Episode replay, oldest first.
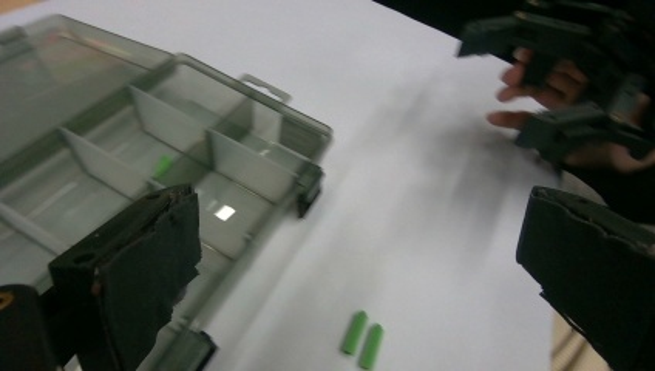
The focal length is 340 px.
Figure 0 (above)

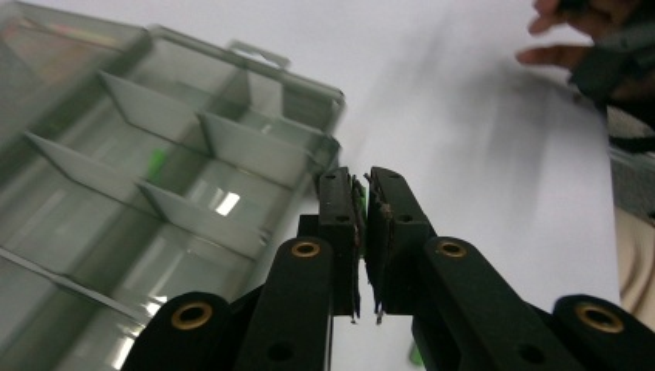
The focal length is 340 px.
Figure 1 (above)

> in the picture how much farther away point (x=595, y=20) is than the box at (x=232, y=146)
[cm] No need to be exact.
Approximately 4 cm
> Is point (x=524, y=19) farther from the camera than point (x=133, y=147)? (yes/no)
Yes
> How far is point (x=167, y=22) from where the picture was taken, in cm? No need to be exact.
Approximately 27 cm
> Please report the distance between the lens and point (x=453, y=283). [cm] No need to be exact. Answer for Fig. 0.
Approximately 23 cm
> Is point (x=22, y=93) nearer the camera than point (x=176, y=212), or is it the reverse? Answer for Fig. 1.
Point (x=176, y=212)
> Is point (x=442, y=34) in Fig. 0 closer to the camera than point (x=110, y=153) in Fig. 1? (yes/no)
No
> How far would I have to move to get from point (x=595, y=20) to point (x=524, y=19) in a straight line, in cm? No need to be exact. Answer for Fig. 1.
Approximately 12 cm
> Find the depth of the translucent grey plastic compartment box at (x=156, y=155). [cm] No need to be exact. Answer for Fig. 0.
Approximately 24 cm
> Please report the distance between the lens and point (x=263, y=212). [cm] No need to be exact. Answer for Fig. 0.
Approximately 23 cm
